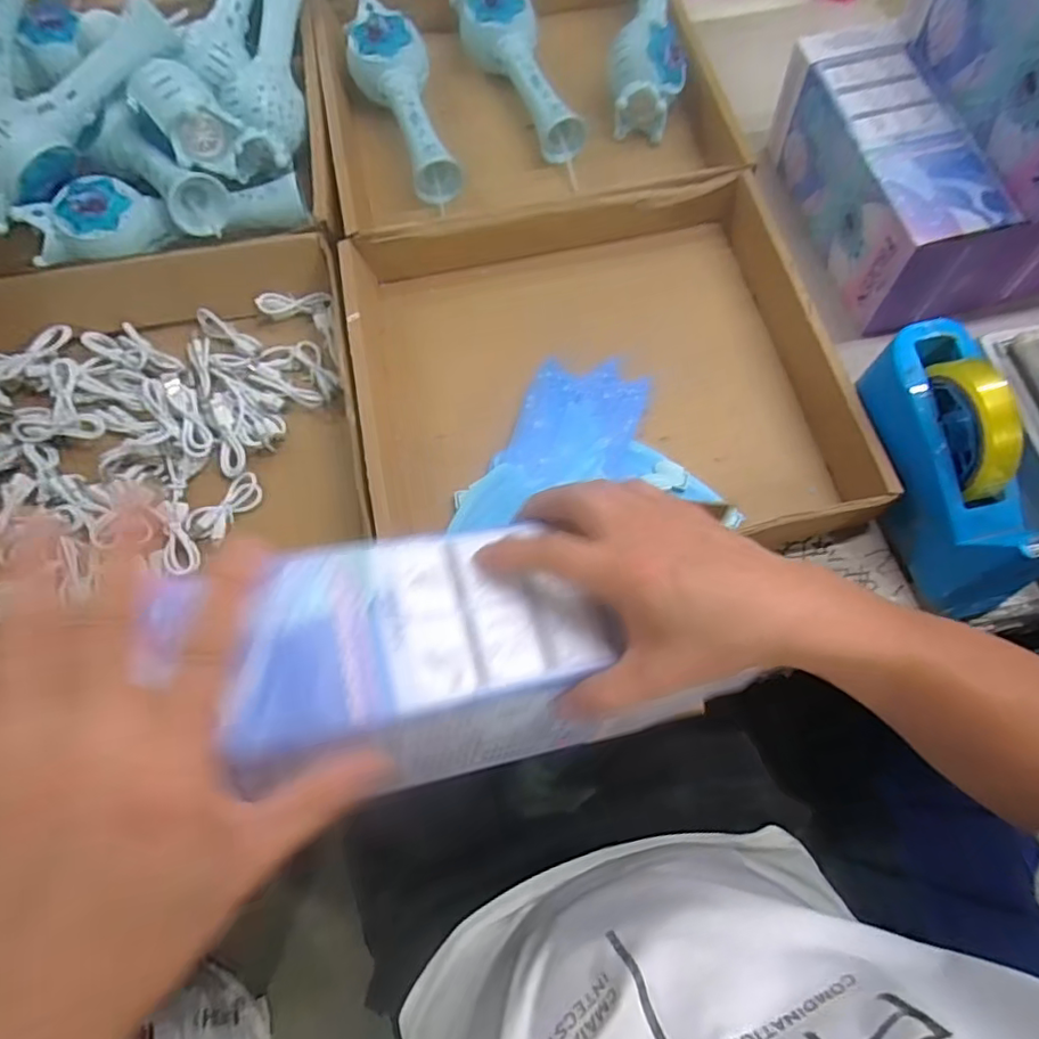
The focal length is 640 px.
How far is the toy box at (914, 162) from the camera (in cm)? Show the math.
Edges: (811, 36), (964, 313)
Physical size ≈ 28.7 cm
Size in the image = sqrt((964 - 811)^2 + (313 - 36)^2) = 316 px
Distance = focal length * physical size / size in the image = 640 * 28.7 / 316 = 58.1 cm
